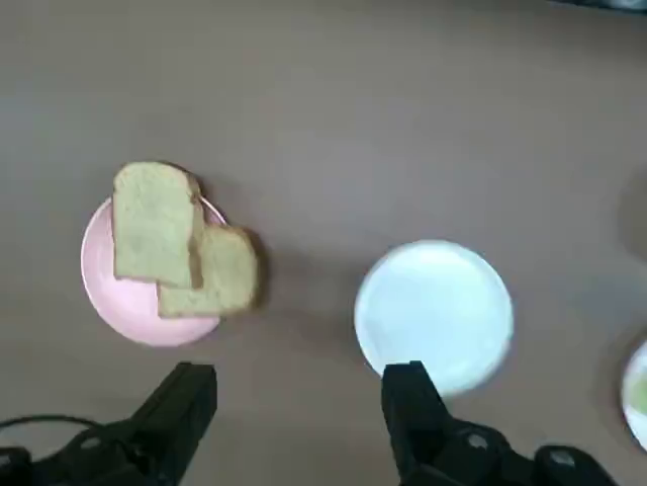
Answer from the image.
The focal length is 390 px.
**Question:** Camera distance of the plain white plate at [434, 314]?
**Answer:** 47.8 centimeters

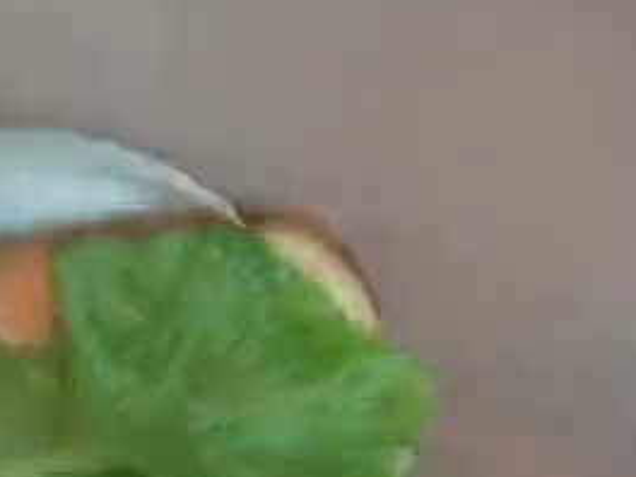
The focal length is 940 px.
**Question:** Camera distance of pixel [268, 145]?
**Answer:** 29.1 centimeters

